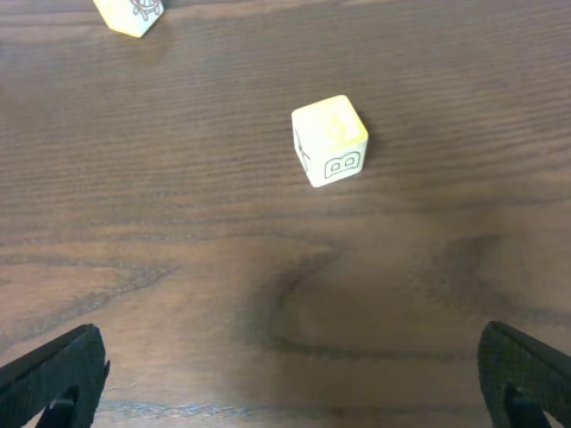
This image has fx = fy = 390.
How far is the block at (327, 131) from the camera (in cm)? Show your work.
Real span ≈ 4.0 cm
Opposite edges: (318, 103), (344, 177)
Apparent span = sqrt((344 - 318)^2 + (177 - 103)^2) = 78 px
Distance from the camera = focal length * real span / apparent span = 390 * 4.0 / 78 = 20.0 cm
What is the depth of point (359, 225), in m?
0.20
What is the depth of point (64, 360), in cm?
8.0
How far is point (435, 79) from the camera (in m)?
0.23
